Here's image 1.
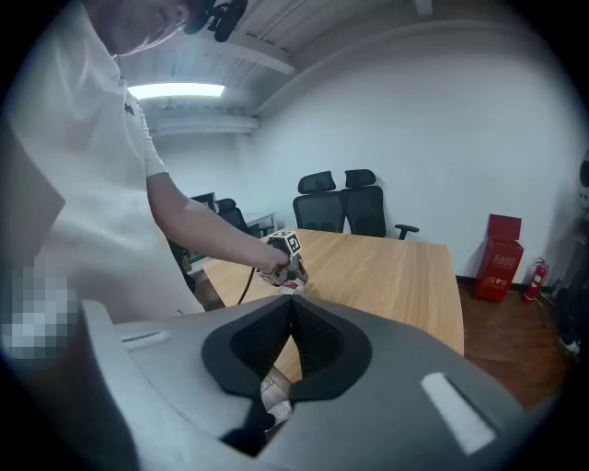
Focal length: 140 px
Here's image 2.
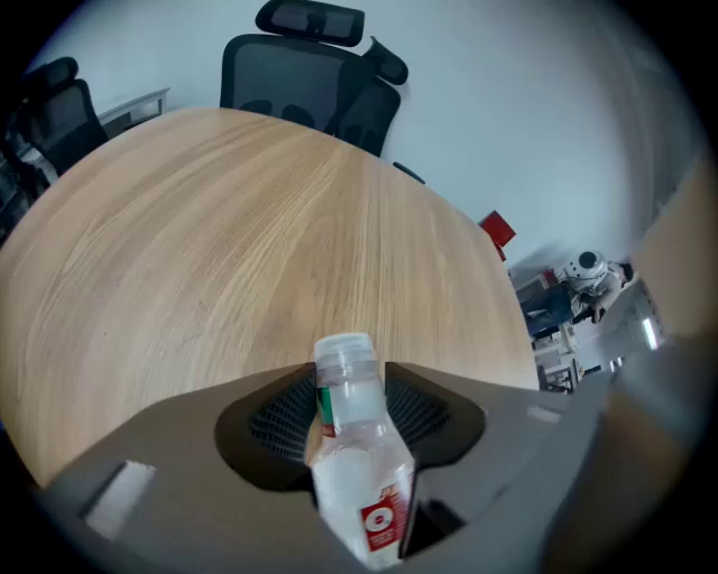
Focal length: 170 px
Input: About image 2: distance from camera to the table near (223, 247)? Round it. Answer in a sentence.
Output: The table near (223, 247) has a depth from the camera of 13 centimetres.
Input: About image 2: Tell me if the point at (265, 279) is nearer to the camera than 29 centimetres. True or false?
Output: True
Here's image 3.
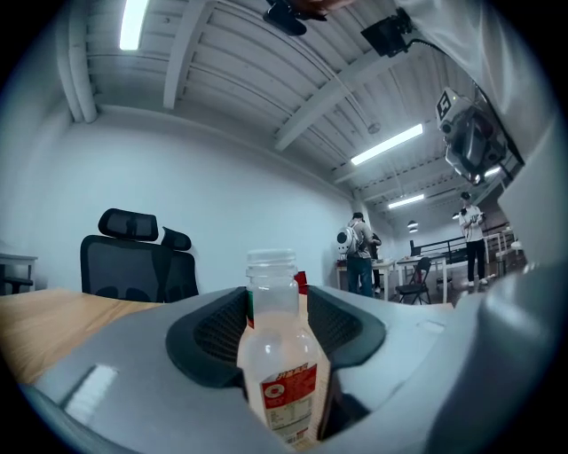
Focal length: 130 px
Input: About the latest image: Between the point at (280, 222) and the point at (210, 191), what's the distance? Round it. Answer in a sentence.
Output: The straight-line distance between the point at (280, 222) and the point at (210, 191) is 79 centimetres.
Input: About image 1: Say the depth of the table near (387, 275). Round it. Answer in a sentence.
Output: The camera is separated from the table near (387, 275) by 42 centimetres.
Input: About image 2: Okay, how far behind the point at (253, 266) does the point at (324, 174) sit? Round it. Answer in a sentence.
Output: The point at (324, 174) is farther from the camera than the point at (253, 266) by 11 centimetres.
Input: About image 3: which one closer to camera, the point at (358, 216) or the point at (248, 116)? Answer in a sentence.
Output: From the camera's viewpoint, the closer of the point at (358, 216) and the point at (248, 116) is the point at (248, 116).
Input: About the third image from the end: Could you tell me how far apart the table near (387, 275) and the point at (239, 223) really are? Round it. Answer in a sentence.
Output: The Euclidean distance from the table near (387, 275) to the point at (239, 223) measures 125 centimetres.
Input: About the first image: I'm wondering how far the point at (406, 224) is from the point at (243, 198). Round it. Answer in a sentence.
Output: The estimated distance from the point at (406, 224) to the point at (243, 198) is 218 centimetres.
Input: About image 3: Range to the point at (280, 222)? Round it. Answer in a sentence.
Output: From where the picture was taken, the point at (280, 222) is about 151 centimetres away.
